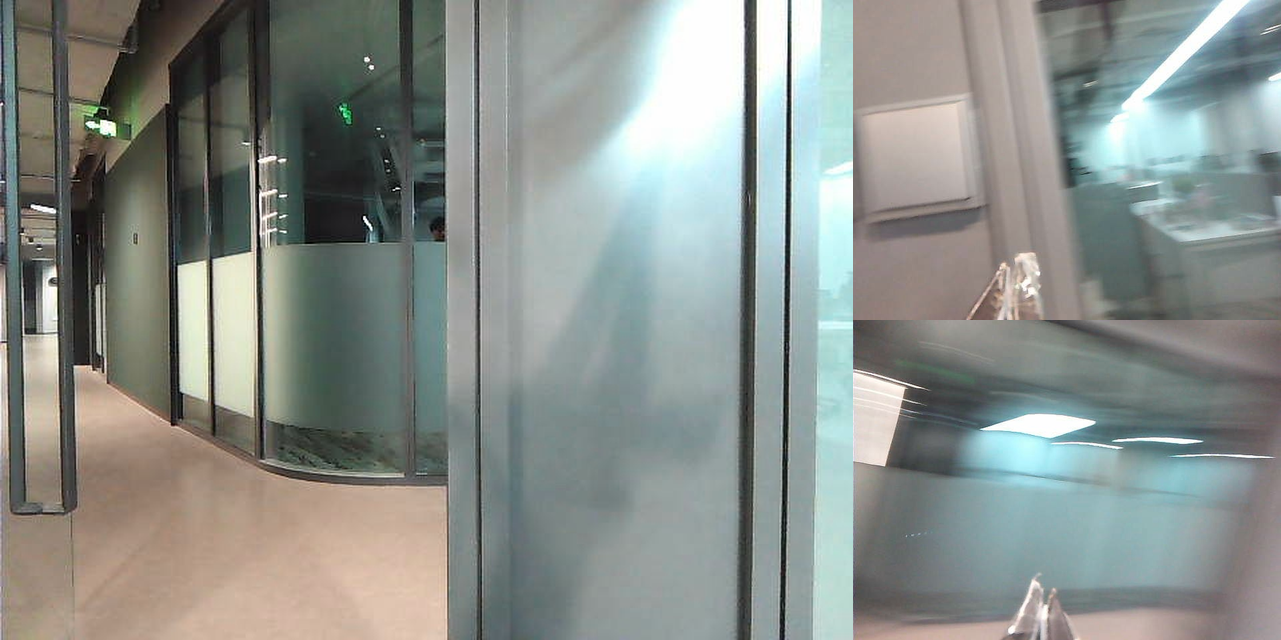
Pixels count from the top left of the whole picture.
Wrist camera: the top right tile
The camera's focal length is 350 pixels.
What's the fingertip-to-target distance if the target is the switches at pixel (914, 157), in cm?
My estimate: 20.4 centimeters.

